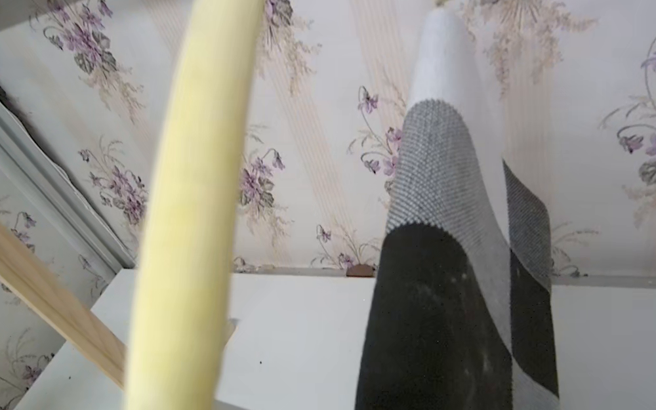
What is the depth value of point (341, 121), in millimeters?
About 462mm.
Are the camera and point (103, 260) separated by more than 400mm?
Yes.
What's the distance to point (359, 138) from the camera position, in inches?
About 18.3in.
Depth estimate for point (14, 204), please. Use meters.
About 0.648m.
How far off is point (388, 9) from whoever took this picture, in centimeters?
About 38.3cm.
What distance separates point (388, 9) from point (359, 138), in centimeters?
About 12.0cm.
